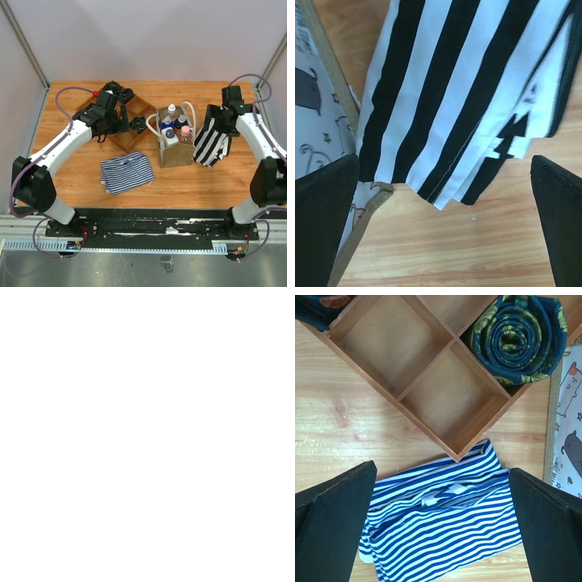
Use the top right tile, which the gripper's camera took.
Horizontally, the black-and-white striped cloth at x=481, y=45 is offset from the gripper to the right.
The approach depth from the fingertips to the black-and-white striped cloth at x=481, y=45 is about 11 cm.
